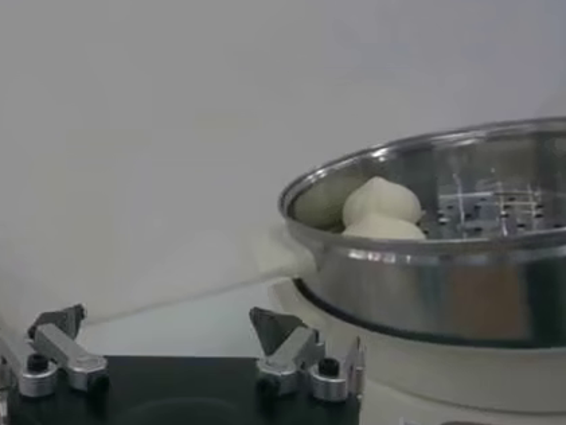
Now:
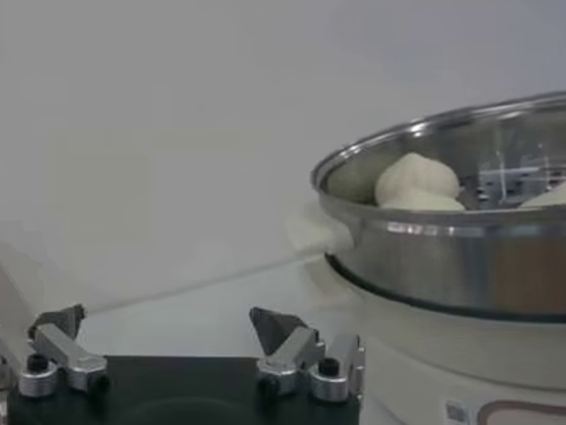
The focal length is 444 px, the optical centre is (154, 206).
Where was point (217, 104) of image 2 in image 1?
[193, 124]
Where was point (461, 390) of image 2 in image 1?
[418, 412]
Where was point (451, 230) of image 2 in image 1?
[408, 258]
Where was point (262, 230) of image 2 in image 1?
[238, 248]
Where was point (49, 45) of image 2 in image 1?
[27, 63]
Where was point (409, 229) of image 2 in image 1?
[369, 256]
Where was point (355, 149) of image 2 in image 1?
[321, 173]
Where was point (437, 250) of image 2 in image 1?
[395, 277]
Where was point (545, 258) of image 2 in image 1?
[490, 287]
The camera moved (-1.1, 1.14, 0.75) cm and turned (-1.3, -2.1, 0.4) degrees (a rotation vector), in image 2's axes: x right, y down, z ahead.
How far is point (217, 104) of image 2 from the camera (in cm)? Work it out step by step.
In image 1: (193, 124)
Lens distortion: small
Without the rotation = (193, 124) rotated by (1.3, 2.1, -0.4) degrees = (209, 113)
Shift in y = 113 - 104 = 9 px, too small to triangulate
Depth by eye ≈ 67.0 cm
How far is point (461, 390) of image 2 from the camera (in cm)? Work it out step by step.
In image 1: (418, 412)
Lens distortion: small
Without the rotation = (418, 412) rotated by (1.3, 2.1, -0.4) degrees = (439, 402)
Shift in x = 439 - 461 = -22 px
Pixels from centre = 439 - 154 = 285 px
Depth = (focal length * move right - pixels from centre * move ahead) / shift = (444 * (-1.1) - 285 * 0.75) / (-22) = (-488.4 - 213.75) / (-22) = -702.15 / (-22) = 31.9 cm
